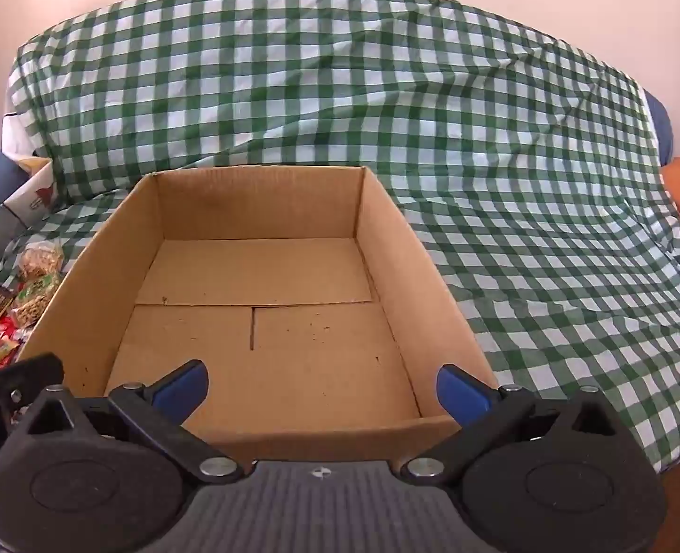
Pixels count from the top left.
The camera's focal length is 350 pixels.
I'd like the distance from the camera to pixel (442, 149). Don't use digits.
sixty-seven centimetres
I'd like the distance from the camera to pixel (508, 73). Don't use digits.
sixty-three centimetres
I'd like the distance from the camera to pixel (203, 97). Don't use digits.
fifty-four centimetres
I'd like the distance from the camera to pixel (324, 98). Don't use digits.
fifty-nine centimetres
